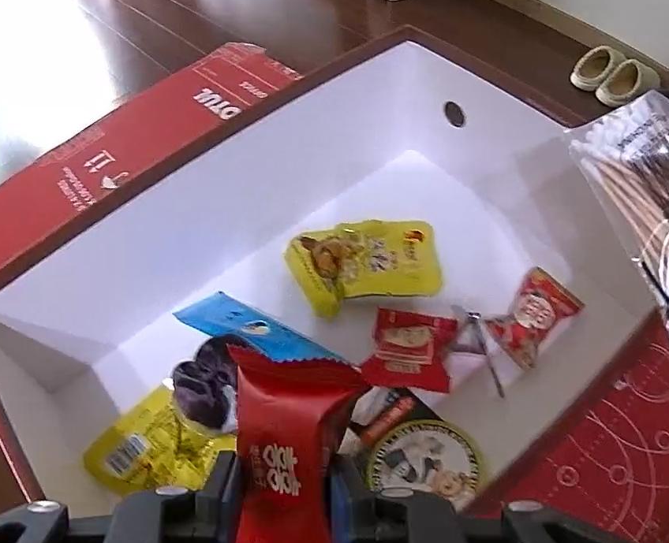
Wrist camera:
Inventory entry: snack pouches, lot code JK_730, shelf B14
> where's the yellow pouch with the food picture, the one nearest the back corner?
It's lying on the white bottom of the open box.
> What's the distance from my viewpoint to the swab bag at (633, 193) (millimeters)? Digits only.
208
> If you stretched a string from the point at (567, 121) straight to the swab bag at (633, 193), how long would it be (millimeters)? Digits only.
130
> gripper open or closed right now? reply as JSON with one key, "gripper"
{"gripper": "closed"}
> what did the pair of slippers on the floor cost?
Can't tell, the photo doesn't show what the slippers cost.
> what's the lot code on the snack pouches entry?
JK_730
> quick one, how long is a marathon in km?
About 42.2 km
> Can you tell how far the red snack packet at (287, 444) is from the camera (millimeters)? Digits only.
143
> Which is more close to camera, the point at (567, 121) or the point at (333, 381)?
point at (333, 381)
